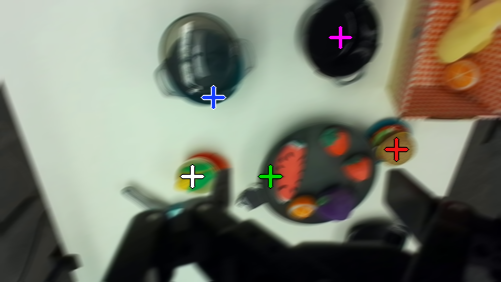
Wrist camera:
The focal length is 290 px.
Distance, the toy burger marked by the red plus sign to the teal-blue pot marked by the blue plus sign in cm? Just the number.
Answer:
36.0
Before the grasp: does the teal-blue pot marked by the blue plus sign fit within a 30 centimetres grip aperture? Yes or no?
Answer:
yes
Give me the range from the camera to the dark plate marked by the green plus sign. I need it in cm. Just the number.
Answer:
60.5
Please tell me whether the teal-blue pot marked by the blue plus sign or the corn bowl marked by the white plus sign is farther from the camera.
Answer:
corn bowl
